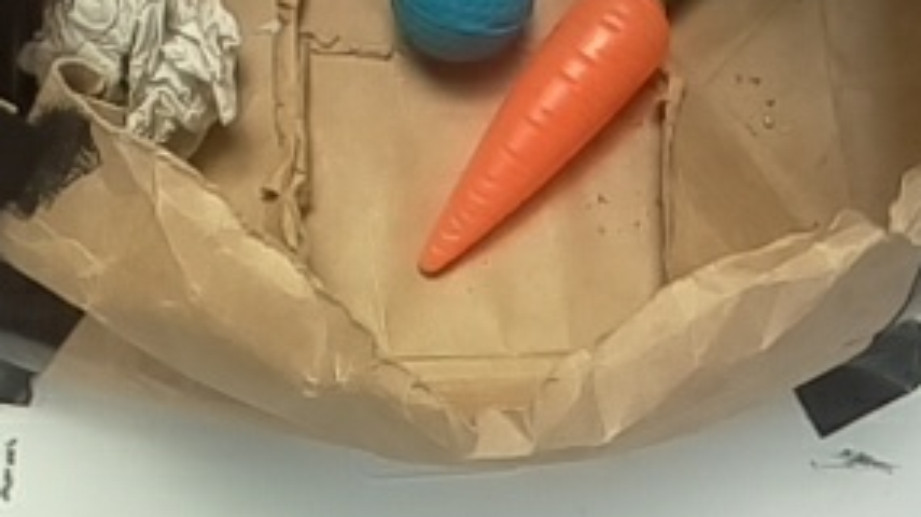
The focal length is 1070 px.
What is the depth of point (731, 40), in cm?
30.1
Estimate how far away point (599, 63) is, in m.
0.280
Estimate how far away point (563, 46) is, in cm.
28.3
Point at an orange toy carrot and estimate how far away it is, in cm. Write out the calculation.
Position in the image: (605, 43)
Endpoints: (535, 57), (610, 117)
Apparent span = sqrt((610 - 535)^2 + (117 - 57)^2) = 96 px
True span ≈ 2.6 cm
Distance from the camera = focal length * true span / apparent span = 1070 * 2.6 / 96 = 29.0 cm
